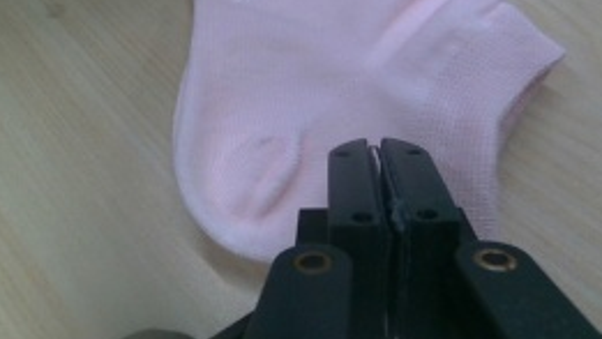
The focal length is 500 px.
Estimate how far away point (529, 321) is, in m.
0.06
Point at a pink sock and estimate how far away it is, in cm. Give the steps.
Pixel: (347, 49)
Endpoints: (188, 68), (555, 62)
Size in pixels = sqrt((555 - 188)**2 + (68 - 62)**2) = 367 px
True size ~ 9.4 cm
Distance from the camera = focal length * true size / size in pixels = 500 * 9.4 / 367 = 12.8 cm
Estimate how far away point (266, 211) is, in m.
0.10
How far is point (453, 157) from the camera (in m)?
0.11
